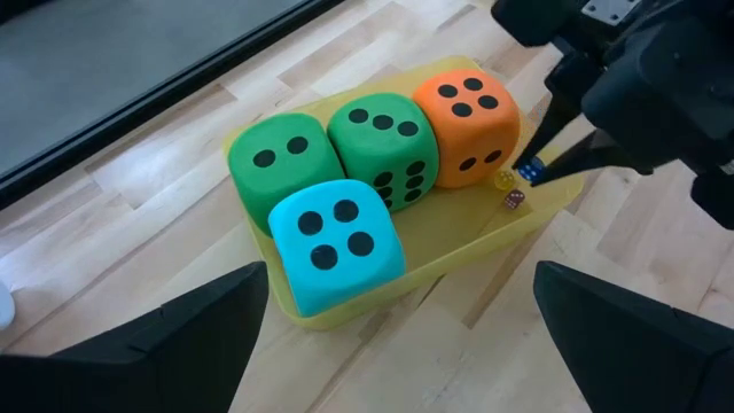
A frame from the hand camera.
Input: Test: the orange die located at (466, 126) width greater than 0.1 metres? Yes or no?
Output: No.
Input: Estimate how far from the lens the yellow tray located at (343, 301) is.
Output: 0.239 metres.
Input: How far do you reckon the yellow tray located at (343, 301) is from the orange die located at (466, 126)?
Output: 0.170 metres.
